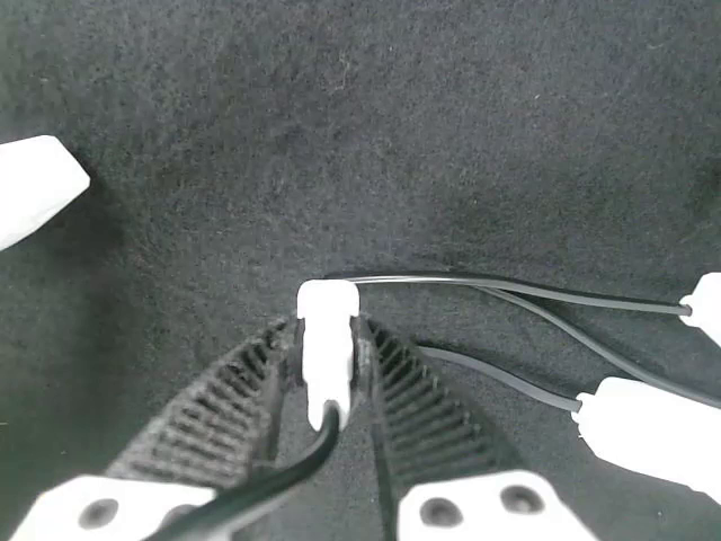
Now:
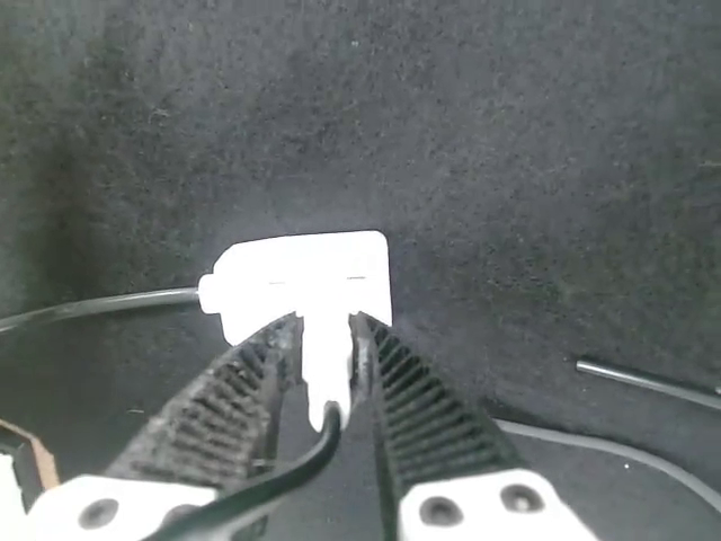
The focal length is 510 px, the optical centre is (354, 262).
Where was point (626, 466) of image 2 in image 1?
hidden
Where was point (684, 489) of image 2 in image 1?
[479, 376]
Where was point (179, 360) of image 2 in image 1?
[22, 367]
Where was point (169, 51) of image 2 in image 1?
out of view
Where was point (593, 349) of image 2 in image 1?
[334, 267]
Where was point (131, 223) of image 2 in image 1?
out of view
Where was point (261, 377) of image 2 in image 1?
on the gripper
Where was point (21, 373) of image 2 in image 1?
out of view
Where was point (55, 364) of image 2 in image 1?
out of view
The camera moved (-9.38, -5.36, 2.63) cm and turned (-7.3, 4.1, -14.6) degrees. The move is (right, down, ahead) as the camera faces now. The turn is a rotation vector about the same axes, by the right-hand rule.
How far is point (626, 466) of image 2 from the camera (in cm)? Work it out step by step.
In image 1: hidden, so can't triangulate
Estimated depth ≈ 18.1 cm
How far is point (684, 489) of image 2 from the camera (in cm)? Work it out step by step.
In image 1: (479, 376)
Lens distortion: small
Corrected for the turn = (479, 376) rotated by (7.3, -4.1, 14.6) degrees = (415, 331)
Disparity in x = 415 - 684 = -269 px
Pixels from centre = 415 - 354 = 61 px
Depth = (focal length × move right - pixels from centre × move ahead) / disparity = (510 × (-9.38) - 61 × 2.63) / (-269) = (-4783.8 - 160.43) / (-269) = -4944.23 / (-269) = 18.4 cm
